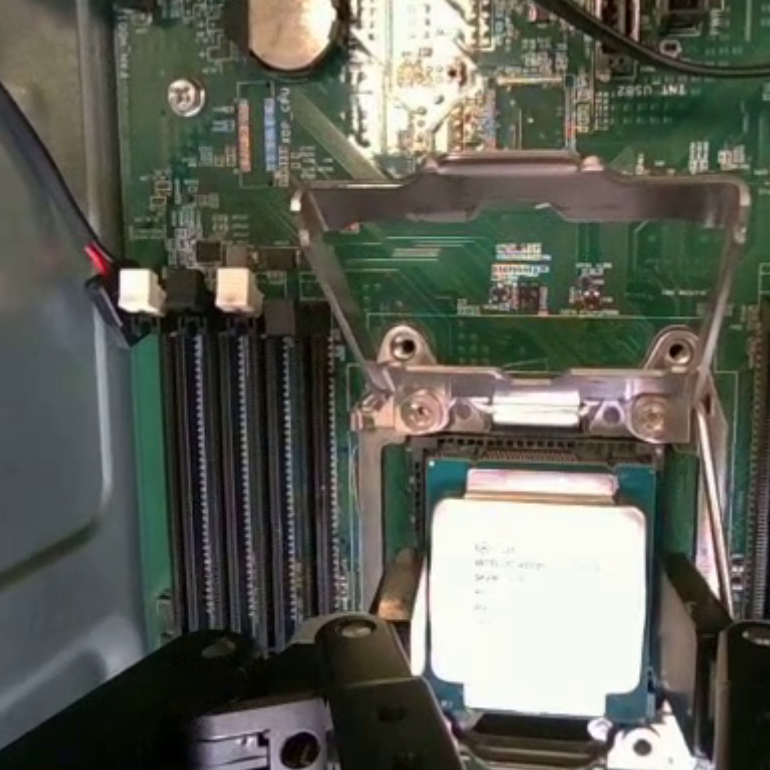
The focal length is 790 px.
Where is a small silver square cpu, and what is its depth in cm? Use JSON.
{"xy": [538, 594], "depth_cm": 14.6}
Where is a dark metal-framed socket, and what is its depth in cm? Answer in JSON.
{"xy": [526, 410], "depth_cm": 15.8}
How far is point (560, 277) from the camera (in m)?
0.160
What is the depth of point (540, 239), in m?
0.160
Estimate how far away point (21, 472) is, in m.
0.147
